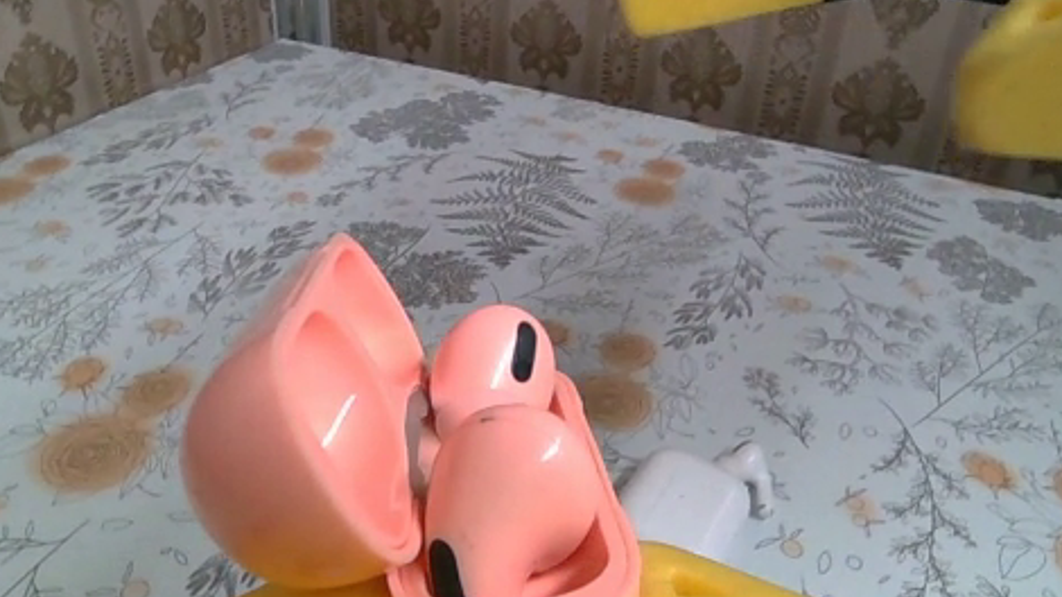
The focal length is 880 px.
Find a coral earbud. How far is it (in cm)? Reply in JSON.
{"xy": [511, 503], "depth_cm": 7.2}
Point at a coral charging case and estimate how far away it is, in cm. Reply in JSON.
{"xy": [297, 451], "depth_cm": 6.1}
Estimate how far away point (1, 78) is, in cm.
61.7
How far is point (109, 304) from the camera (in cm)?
44.9
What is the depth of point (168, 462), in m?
0.356
